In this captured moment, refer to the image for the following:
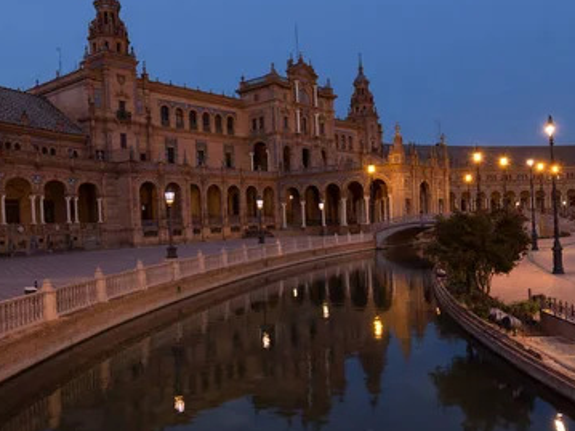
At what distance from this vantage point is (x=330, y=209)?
71271 millimetres

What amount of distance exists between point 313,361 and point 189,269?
11.7 m

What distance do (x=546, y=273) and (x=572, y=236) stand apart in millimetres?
33053

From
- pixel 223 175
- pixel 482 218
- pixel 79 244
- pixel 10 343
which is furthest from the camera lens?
pixel 223 175

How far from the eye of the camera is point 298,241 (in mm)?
41018

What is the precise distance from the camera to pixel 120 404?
11075mm

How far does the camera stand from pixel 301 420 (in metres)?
10.0

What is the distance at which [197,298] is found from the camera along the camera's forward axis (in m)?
23.9

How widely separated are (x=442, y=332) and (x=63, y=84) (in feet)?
159

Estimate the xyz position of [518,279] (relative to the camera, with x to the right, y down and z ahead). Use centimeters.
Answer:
(946, 263, 2355)

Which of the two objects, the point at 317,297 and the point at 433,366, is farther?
the point at 317,297

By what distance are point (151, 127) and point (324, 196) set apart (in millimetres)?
19089

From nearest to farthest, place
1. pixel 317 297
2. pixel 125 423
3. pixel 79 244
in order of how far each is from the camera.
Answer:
pixel 125 423 < pixel 317 297 < pixel 79 244

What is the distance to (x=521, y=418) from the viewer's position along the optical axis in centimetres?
970

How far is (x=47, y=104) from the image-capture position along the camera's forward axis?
176ft

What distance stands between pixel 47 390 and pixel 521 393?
30.8 ft

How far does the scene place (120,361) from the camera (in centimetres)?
1414

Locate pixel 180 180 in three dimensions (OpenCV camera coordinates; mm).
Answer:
(-10115, -3300, 54813)

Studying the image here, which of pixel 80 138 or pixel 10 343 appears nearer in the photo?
pixel 10 343

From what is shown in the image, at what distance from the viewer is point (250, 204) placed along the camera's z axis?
63.7 meters

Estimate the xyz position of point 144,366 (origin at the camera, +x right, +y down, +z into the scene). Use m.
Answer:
(-3.41, 3.60, 13.75)

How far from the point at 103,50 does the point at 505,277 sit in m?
44.0

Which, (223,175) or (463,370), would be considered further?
(223,175)
